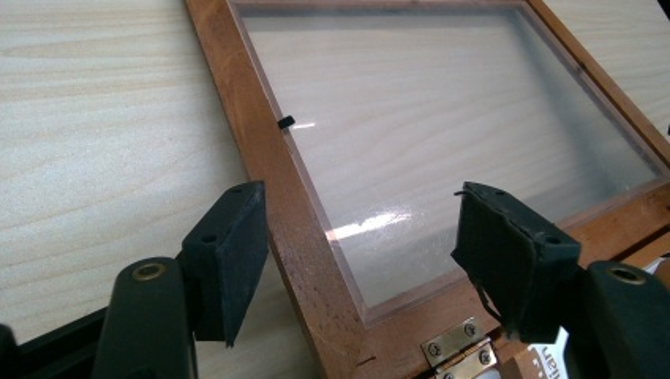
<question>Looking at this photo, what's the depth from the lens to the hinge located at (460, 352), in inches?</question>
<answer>4.3in.</answer>
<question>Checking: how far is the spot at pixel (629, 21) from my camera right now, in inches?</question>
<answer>14.0in.</answer>
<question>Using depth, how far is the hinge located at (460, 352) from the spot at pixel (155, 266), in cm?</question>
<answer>9.5cm.</answer>
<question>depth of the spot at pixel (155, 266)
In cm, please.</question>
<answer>6.7cm.</answer>
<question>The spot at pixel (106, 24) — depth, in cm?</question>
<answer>15.1cm.</answer>
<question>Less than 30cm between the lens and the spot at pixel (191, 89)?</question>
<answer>Yes.</answer>
